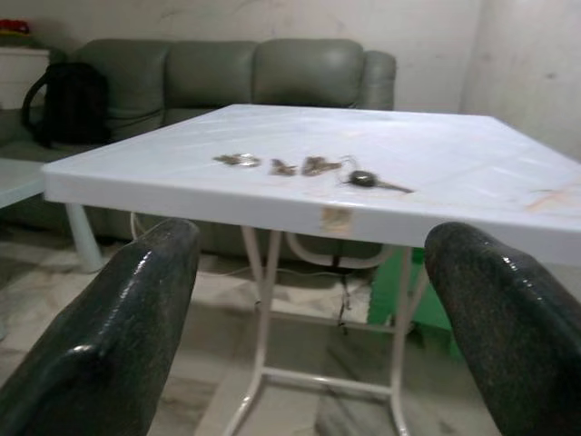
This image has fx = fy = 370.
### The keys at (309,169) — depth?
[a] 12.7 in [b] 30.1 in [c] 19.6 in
[c] 19.6 in

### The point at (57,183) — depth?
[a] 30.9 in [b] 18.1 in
[b] 18.1 in

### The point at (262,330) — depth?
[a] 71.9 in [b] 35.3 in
[b] 35.3 in

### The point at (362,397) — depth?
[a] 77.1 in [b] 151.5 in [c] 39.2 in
[c] 39.2 in

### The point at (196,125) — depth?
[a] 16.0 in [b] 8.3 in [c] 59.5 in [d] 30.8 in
[d] 30.8 in

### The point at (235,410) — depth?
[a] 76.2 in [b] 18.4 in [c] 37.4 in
[c] 37.4 in

